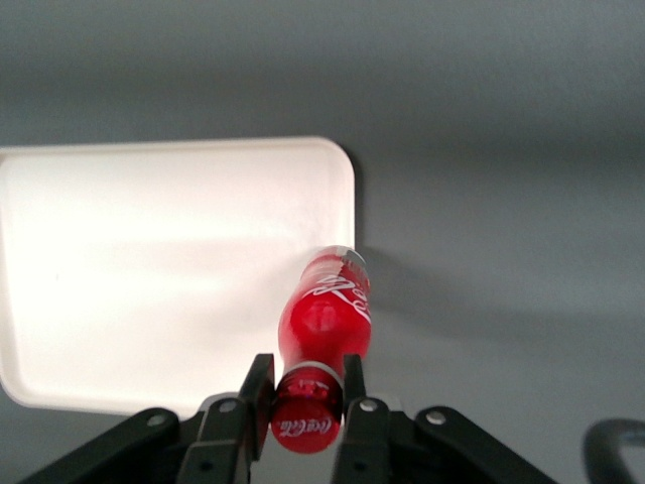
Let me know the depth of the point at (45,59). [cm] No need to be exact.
37 cm
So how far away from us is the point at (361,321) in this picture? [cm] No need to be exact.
19 cm
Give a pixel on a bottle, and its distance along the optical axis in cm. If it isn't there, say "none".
(328,312), 18 cm
